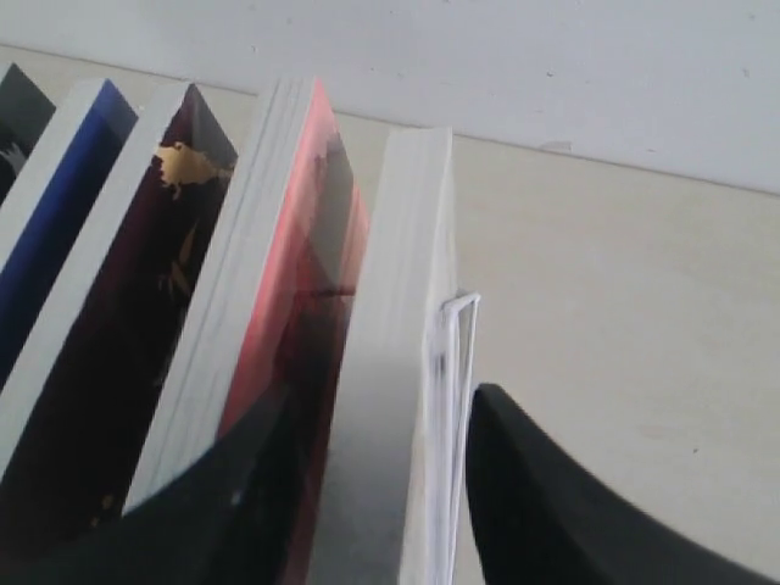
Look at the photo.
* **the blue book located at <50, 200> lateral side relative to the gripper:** Left.
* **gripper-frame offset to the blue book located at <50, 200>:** 93 mm left, then 30 mm up, then 66 mm forward.
